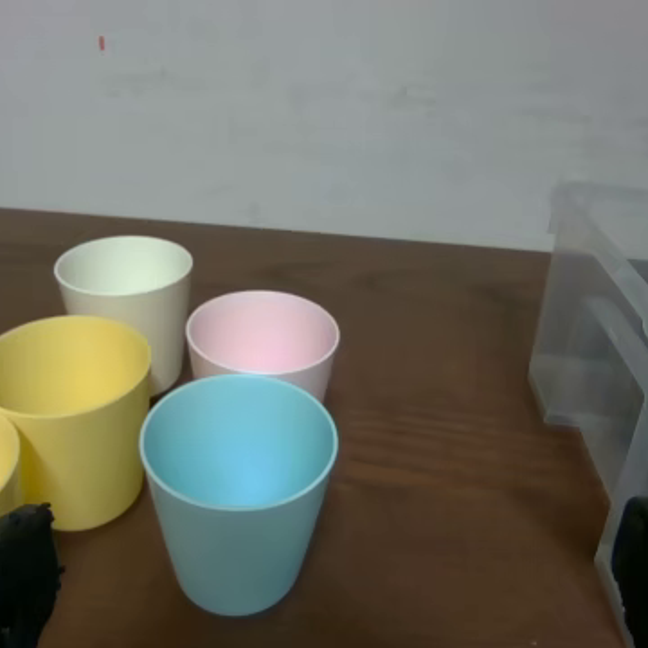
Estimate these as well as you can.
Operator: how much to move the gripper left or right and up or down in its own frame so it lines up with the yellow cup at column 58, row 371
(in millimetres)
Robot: left: 135mm, then down: 79mm
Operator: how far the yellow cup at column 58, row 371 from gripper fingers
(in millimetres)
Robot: ~242mm
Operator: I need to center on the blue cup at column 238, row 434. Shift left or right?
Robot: left
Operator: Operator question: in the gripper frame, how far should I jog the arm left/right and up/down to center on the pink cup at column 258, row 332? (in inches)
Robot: left: 1.5in, then down: 3.1in
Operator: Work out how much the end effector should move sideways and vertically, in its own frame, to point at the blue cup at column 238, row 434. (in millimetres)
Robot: left: 40mm, then down: 93mm
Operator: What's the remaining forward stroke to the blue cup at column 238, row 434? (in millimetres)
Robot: ~152mm
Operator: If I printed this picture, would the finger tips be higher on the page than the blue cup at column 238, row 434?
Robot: no
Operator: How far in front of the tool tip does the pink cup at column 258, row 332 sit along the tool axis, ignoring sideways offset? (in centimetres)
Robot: ~22.8cm
